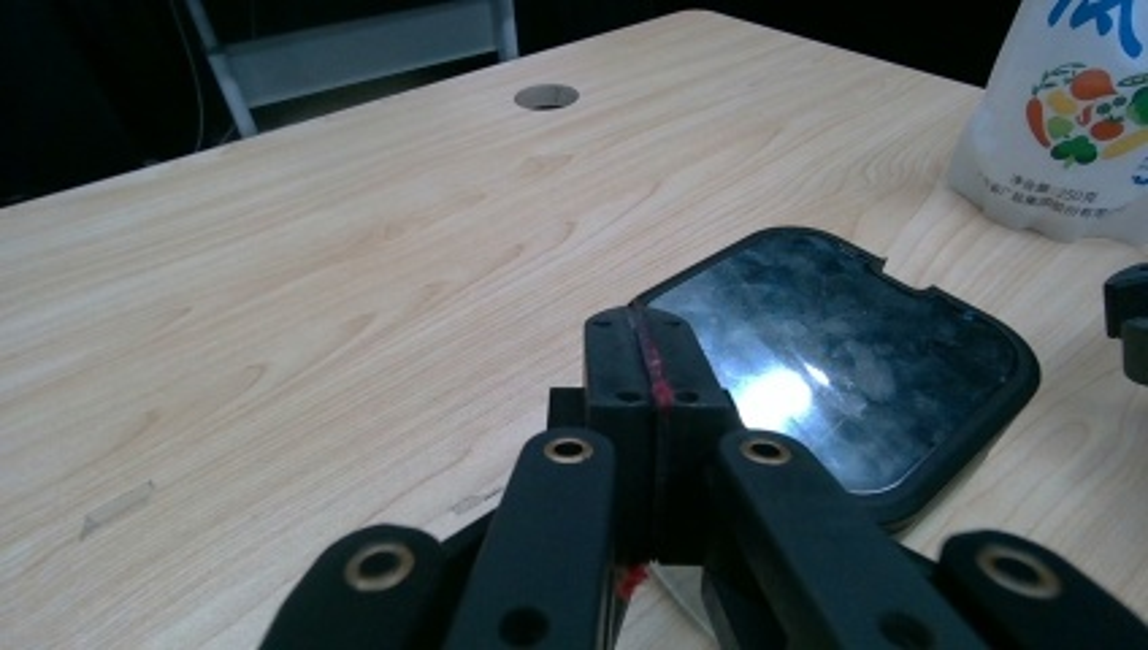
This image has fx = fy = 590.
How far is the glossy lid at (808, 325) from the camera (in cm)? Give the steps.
Physical size ≈ 7.5 cm
Opposite edges: (714, 257), (979, 449)
Apparent size = √((979 - 714)² + (449 - 257)²) = 327 px
Depth = focal length · physical size / apparent size = 590 · 7.5 / 327 = 13.5 cm
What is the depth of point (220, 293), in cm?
28.7
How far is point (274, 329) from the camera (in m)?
0.268
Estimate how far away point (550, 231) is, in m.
0.316
